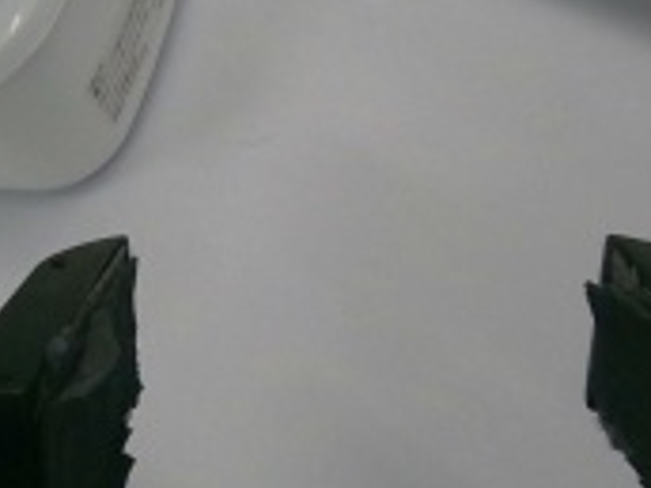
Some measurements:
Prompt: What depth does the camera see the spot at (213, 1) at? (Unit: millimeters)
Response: 266

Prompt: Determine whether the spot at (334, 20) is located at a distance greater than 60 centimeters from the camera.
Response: No

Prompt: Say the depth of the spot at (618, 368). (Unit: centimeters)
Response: 9.3

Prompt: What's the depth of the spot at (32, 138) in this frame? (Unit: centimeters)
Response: 22.0

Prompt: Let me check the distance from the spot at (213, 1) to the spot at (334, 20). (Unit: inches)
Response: 1.7

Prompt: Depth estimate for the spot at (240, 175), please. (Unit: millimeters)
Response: 234

